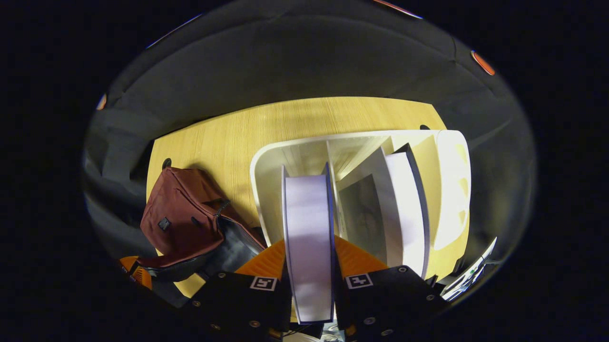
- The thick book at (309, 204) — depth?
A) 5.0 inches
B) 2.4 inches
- A)
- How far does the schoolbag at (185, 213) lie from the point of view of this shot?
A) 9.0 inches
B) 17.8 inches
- A)
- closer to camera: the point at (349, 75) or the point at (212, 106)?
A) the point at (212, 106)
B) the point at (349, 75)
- B)
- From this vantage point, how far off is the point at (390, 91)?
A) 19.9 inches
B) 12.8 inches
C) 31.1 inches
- B)
